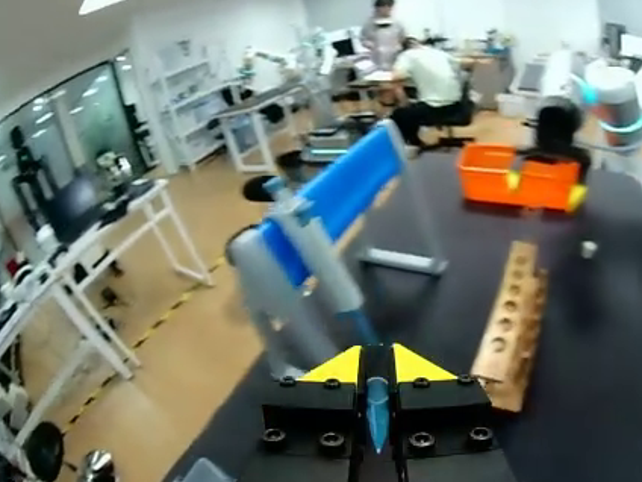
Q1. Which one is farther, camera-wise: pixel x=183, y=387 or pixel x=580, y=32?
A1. pixel x=580, y=32

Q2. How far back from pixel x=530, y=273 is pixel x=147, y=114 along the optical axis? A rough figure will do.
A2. 3.6 m

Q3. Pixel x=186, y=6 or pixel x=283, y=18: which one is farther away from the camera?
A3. pixel x=283, y=18

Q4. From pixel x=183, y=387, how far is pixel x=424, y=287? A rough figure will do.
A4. 1.4 m

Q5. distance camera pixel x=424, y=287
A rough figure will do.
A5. 0.5 m

